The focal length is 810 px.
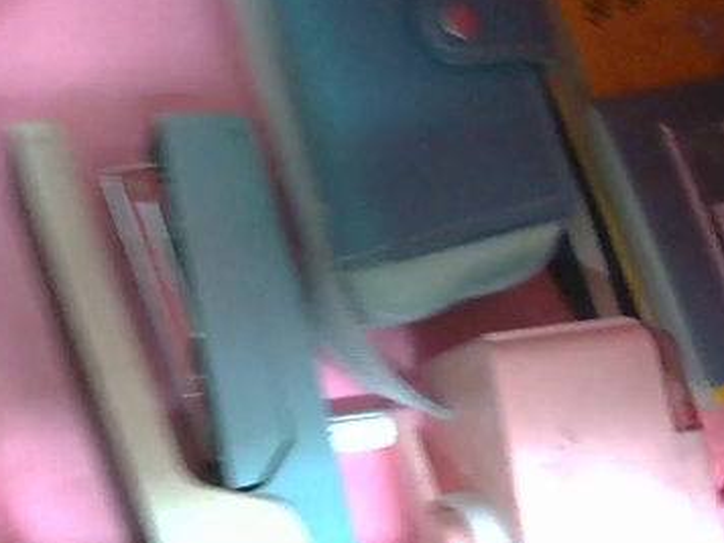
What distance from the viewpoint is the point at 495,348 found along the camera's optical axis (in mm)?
205

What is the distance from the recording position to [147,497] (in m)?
0.186

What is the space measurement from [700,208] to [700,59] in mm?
61

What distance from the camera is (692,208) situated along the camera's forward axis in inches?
9.63

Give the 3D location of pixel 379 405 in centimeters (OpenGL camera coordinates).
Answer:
(0.5, -3.9, -23.5)

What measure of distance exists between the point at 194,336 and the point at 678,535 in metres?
0.135

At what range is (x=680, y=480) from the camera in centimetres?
21.2

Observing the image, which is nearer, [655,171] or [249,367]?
[249,367]

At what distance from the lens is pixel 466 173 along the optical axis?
0.677 feet

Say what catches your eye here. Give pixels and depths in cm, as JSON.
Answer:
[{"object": "blue wallet", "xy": [395, 57], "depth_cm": 20.6}]

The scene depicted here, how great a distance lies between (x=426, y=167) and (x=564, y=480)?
0.279 ft

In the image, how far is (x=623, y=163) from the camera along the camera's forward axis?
24.1 centimetres

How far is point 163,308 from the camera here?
0.208m

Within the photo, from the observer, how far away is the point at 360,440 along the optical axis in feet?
0.757

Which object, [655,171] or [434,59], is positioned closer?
[434,59]

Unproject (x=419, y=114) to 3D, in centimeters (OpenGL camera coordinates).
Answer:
(1.5, 4.0, -20.5)

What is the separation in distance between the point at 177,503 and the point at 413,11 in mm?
137
